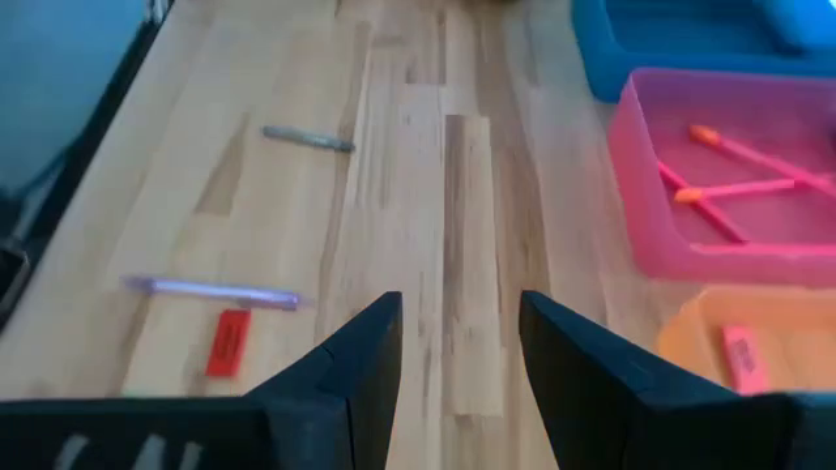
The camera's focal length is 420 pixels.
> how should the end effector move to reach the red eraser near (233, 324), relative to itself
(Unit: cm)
left by 15.4cm, down by 11.4cm, forward by 17.2cm
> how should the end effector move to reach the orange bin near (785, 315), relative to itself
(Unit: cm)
right by 26.9cm, down by 11.7cm, forward by 18.9cm
